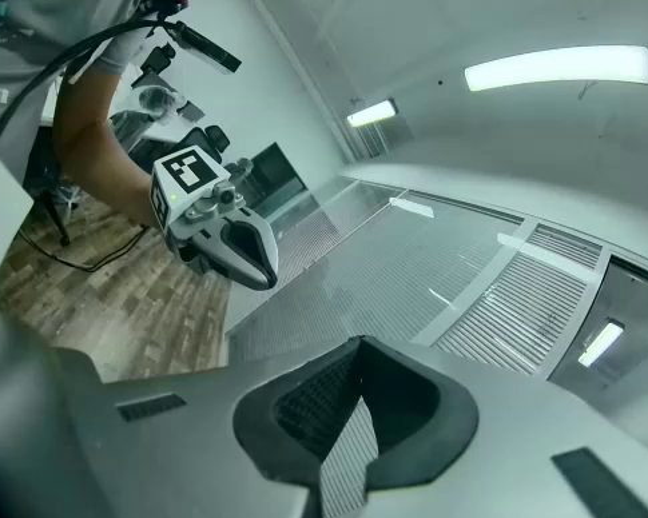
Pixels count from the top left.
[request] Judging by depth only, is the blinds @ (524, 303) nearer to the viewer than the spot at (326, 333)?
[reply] Yes.
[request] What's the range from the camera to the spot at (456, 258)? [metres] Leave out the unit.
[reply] 1.018
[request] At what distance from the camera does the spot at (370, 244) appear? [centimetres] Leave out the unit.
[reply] 162.1
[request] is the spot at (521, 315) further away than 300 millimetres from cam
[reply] Yes.
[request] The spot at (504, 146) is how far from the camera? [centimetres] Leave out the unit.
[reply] 136.0
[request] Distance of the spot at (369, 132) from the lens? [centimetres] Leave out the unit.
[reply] 311.0
